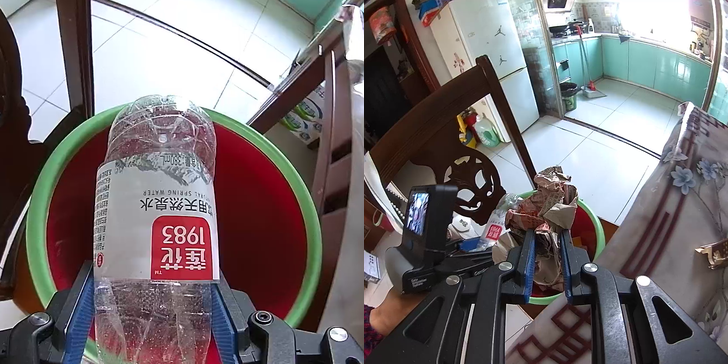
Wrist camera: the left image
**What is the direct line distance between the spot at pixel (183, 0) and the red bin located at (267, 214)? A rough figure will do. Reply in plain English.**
distance from the spot at pixel (183, 0) to the red bin located at (267, 214) is roughly 165 centimeters

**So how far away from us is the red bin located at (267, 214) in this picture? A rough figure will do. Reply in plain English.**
Looking through the camera, the red bin located at (267, 214) is about 27 centimeters away.

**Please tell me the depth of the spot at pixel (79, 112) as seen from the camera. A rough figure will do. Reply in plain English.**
The camera is separated from the spot at pixel (79, 112) by 40 centimeters.

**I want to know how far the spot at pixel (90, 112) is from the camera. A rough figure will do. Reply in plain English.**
The image puts the spot at pixel (90, 112) at a depth of 41 centimeters.

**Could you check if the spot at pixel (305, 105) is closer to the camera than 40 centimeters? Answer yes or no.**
No.

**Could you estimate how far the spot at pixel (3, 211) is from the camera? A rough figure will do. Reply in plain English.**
Relative to the camera, the spot at pixel (3, 211) sits at a depth of 28 centimeters.

